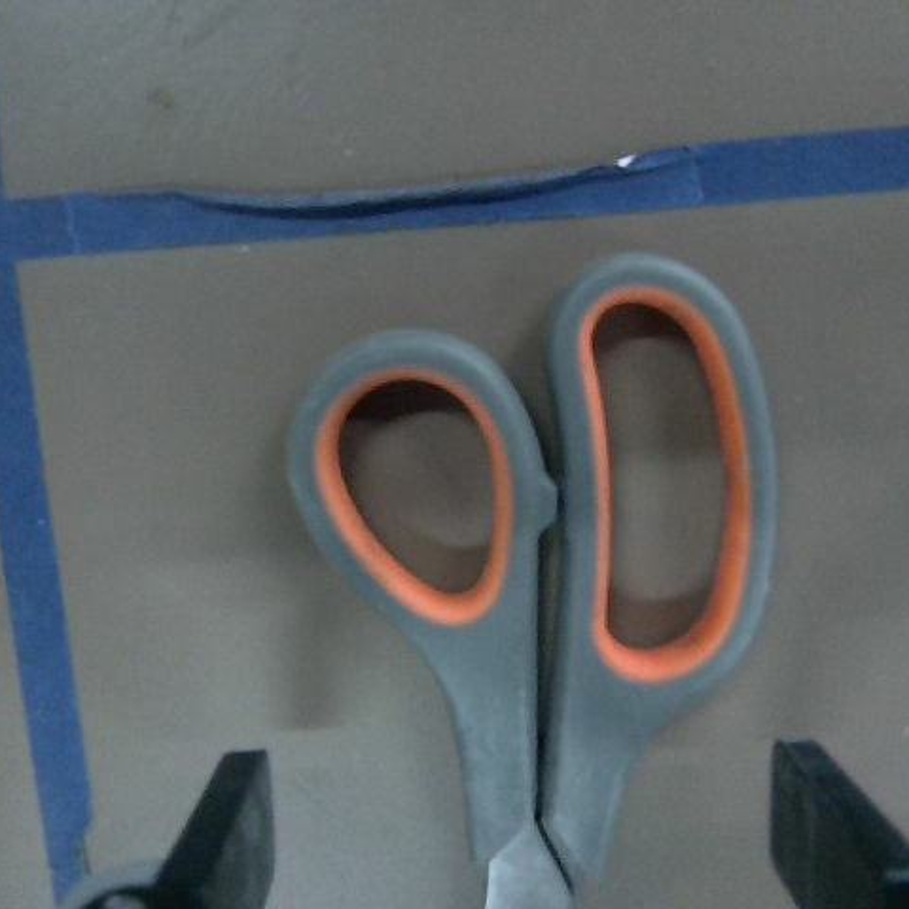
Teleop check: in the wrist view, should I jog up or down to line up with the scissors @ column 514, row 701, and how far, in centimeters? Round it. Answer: 2 centimetres up
